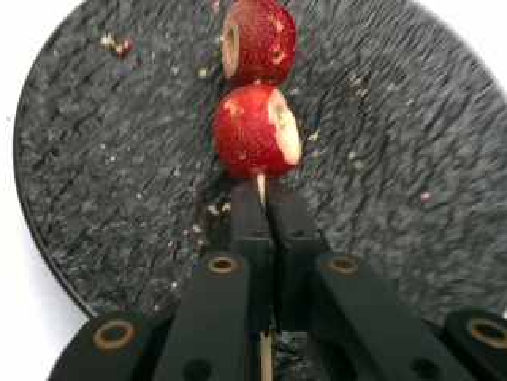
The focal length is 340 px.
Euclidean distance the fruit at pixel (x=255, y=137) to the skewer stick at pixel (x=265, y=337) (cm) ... 5.4
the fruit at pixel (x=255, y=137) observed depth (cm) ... 9.9
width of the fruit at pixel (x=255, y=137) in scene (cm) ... 2.6
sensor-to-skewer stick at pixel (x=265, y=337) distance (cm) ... 8.6
